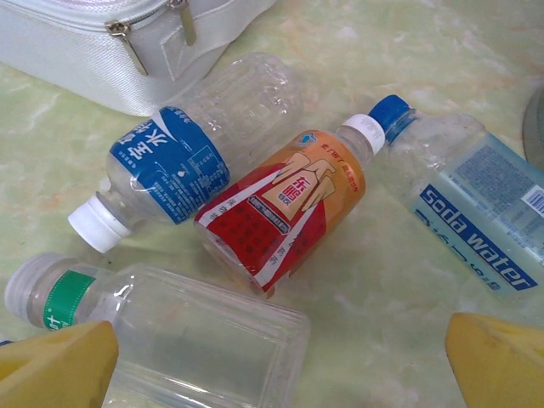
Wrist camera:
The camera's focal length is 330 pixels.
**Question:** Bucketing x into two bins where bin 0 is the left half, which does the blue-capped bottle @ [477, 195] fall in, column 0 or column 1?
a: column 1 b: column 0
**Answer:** a: column 1

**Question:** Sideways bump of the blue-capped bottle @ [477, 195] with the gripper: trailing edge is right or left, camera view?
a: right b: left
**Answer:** b: left

